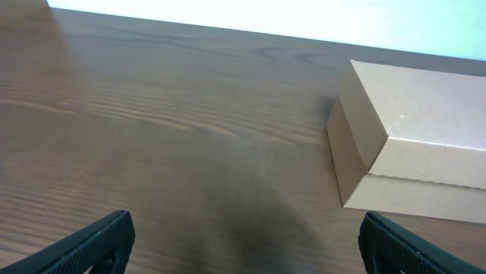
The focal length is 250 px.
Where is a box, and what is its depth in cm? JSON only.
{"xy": [407, 122], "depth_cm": 19.9}
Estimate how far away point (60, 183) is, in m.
0.256
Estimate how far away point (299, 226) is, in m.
0.241
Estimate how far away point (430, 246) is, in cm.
6.7
